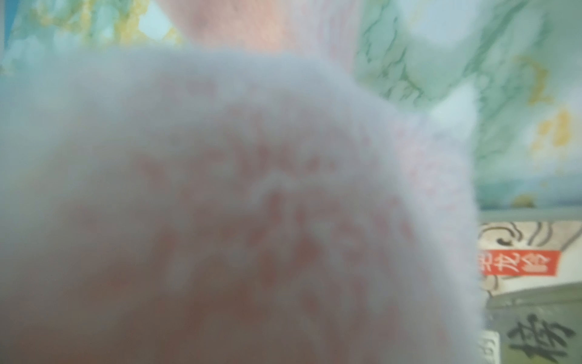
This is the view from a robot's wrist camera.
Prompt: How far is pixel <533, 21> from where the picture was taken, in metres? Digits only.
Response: 0.072

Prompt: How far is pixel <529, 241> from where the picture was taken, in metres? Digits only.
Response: 0.080

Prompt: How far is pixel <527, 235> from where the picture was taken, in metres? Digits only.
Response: 0.081

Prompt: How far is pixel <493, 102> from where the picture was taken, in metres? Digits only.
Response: 0.080

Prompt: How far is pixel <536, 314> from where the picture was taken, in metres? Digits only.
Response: 0.080

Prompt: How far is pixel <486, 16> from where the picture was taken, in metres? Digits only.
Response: 0.077

